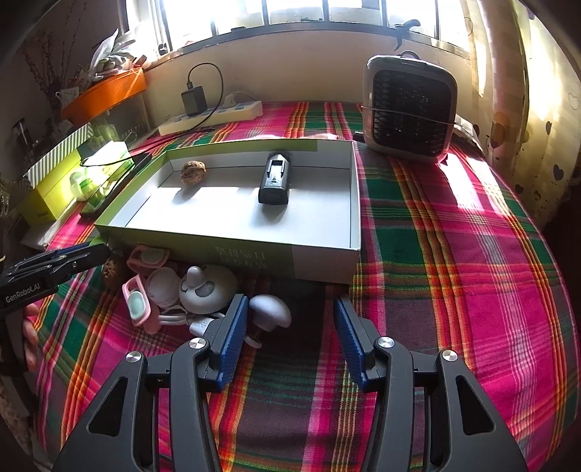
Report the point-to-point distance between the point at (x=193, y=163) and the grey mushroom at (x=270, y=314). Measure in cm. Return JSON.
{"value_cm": 19.7}
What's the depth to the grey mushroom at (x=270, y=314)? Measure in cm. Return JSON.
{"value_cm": 11.4}
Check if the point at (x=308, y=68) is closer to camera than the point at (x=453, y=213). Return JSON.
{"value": false}
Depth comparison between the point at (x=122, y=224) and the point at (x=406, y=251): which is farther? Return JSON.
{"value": "point at (x=122, y=224)"}
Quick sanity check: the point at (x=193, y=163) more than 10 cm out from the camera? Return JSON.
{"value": true}
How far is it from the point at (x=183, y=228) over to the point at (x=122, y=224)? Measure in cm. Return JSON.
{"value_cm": 8.9}
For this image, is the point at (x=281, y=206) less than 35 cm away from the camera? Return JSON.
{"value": true}
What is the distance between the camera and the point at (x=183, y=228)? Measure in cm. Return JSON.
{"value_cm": 19.4}
